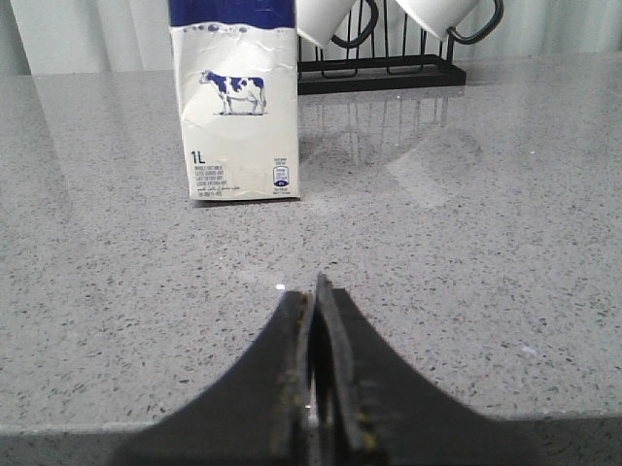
pixel (433, 360) depth estimate ... 19.3 cm
more distant: pixel (421, 444) or pixel (601, 317) ... Pixel (601, 317)
direct distance pixel (381, 394)–pixel (421, 444) ... 1.3 cm
